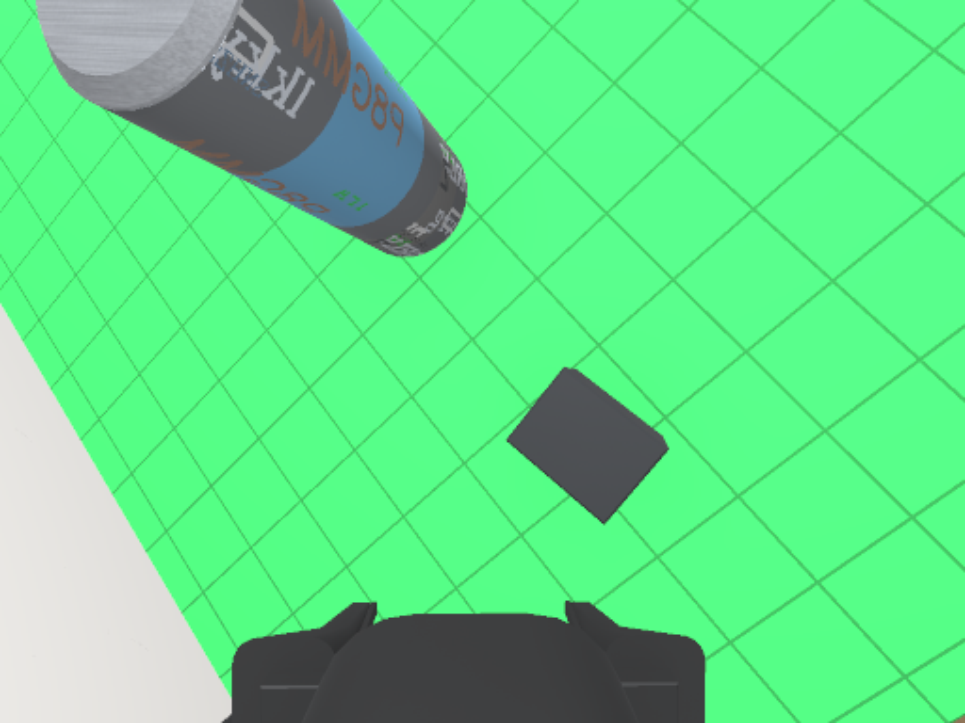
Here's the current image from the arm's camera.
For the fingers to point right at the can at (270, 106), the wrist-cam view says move up.
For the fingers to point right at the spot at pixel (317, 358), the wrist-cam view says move up.
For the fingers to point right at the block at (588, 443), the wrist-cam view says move up.
